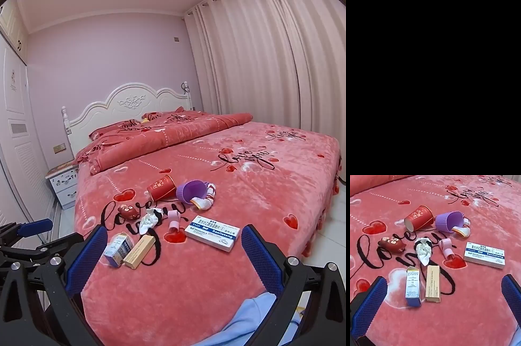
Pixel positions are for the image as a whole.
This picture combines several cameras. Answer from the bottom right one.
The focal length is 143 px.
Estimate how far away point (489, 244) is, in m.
0.430
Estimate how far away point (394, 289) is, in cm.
28.2
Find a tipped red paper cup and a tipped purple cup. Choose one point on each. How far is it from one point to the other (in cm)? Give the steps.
Tipped red paper cup: at (419, 218), depth ≈ 43.7 cm
Tipped purple cup: at (448, 221), depth ≈ 43.9 cm
Offset in the image plane ≈ 9.1 cm
Depth offset = 43.9 − 43.7 = 0.2 cm
Straight-line distance = √(offset in the image plane² + depth offset²) = √(9.1² + 0.2²) = 9.1 cm
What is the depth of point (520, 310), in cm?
7.6
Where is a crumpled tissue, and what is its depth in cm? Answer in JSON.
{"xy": [424, 251], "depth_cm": 36.0}
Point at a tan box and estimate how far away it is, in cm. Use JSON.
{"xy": [433, 284], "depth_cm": 28.5}
